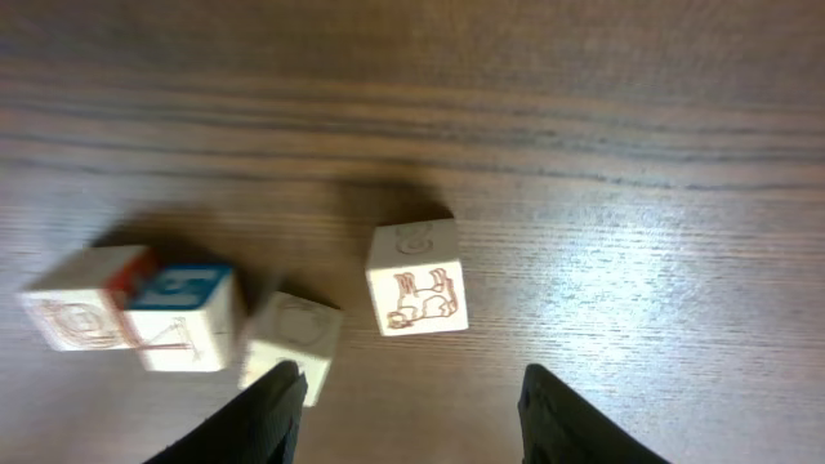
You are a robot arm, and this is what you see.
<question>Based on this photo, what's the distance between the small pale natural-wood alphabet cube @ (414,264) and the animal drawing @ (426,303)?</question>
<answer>1.5 centimeters</answer>
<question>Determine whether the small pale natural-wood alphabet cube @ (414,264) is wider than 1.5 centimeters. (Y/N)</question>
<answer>Y</answer>
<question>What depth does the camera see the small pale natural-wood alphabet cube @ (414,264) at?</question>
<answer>13.3 centimeters</answer>
